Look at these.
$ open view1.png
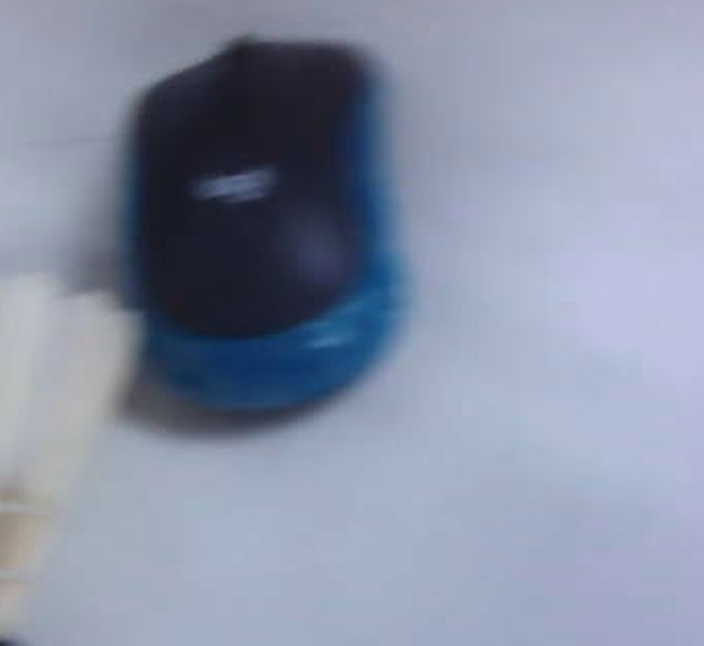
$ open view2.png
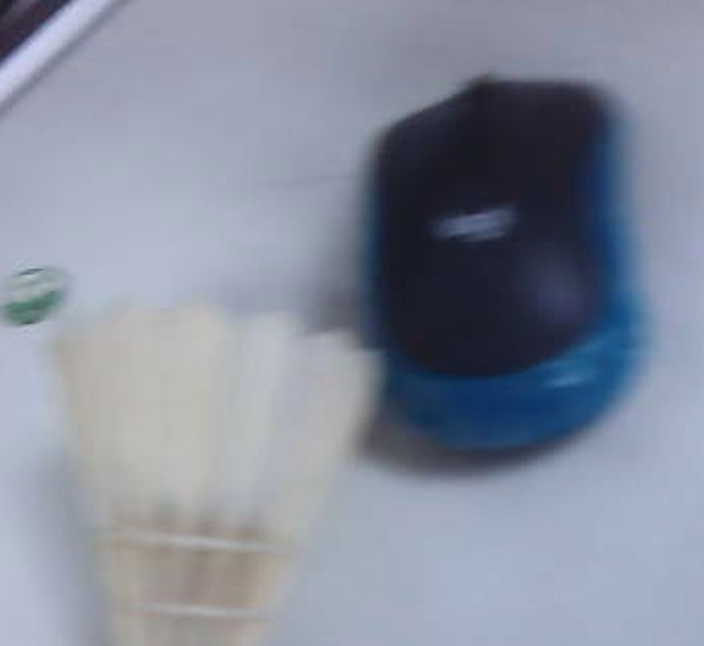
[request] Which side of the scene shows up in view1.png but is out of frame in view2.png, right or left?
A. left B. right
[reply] B. right
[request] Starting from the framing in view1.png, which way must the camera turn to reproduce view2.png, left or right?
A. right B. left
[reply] B. left
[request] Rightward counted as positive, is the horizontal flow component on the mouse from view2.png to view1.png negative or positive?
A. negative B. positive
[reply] A. negative
